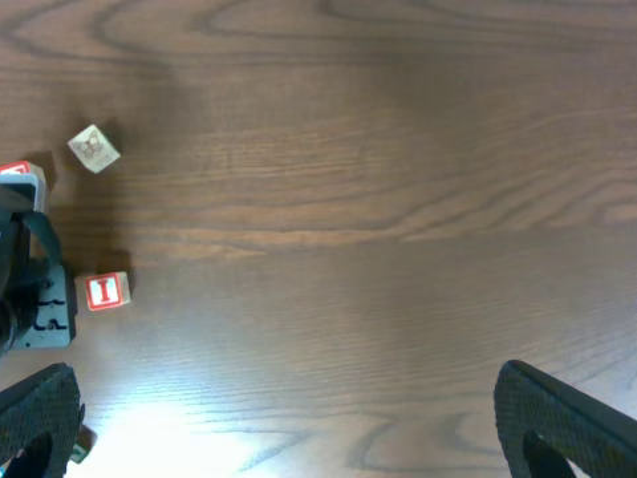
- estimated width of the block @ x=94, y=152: 32 millimeters
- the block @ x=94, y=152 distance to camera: 400 millimeters
